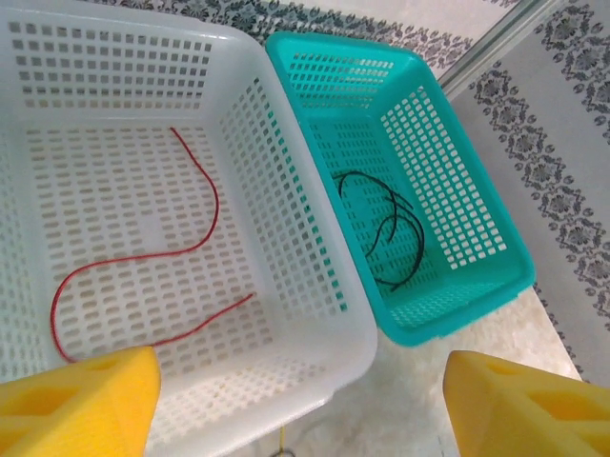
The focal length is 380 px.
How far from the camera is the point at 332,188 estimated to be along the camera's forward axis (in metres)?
0.348

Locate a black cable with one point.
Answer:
[395,218]

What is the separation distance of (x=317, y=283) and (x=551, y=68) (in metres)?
0.561

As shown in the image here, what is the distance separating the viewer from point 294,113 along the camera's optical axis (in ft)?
1.192

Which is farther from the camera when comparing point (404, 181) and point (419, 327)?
point (404, 181)

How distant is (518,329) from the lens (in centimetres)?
55.6

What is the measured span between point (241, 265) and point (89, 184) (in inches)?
6.36

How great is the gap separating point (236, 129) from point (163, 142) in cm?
7.9

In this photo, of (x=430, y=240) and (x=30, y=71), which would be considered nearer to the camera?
(x=30, y=71)

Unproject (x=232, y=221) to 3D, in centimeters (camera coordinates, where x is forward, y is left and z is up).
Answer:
(39.8, 7.0, 1.1)

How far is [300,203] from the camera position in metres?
0.349

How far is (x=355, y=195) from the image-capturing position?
0.500m

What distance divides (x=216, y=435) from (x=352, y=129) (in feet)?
1.466

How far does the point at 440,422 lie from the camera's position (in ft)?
1.404

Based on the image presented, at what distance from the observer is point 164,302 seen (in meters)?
0.335

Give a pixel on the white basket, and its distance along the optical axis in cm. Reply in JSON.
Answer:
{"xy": [281, 190], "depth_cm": 36.5}

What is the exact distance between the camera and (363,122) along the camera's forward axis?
57.0 cm

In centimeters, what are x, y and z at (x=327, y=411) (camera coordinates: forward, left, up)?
(37.2, -2.9, -18.0)

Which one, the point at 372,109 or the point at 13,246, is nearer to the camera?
the point at 13,246
